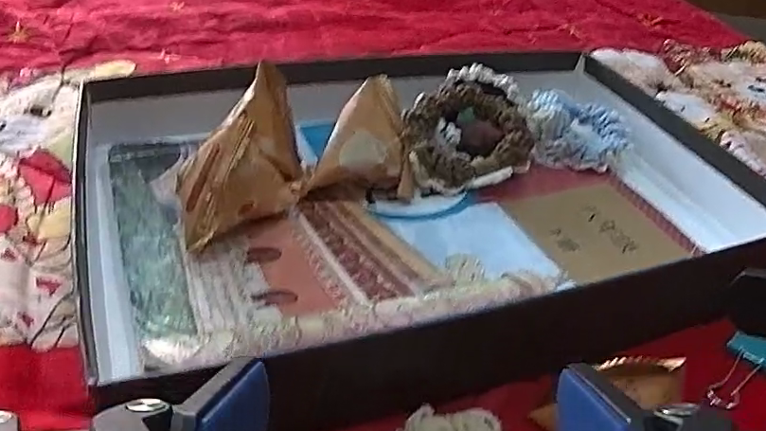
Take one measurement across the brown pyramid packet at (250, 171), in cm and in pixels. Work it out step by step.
Real span ≈ 4.8 cm
Edges: (206, 139), (293, 203)
Span in the image = √((293 − 206)² + (203 − 139)²) = 108 px
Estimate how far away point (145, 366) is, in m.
0.227
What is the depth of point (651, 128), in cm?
40.8
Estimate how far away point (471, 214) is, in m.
0.337
